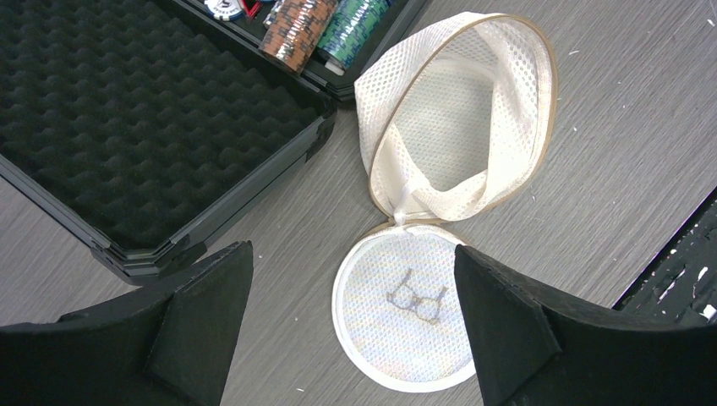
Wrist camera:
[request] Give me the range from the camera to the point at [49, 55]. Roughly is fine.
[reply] Around 0.30 m.
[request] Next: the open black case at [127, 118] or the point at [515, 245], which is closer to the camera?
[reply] The open black case at [127, 118].
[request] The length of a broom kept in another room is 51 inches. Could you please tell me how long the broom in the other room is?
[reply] The broom is 51 inches long.
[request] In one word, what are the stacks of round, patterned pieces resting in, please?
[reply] Case
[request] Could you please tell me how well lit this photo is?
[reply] Brightly and fairly evenly lit
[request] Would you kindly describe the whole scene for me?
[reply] A grey wood-look surface is seen from above, with two dark gripper fingers at the bottom of the view. A white mesh bag with tan edging lies with its round lid open, and beside it is an open black case with a foam-lined lid and stacks of colourful poker chips. A dark, worn-looking edge is visible at the right.
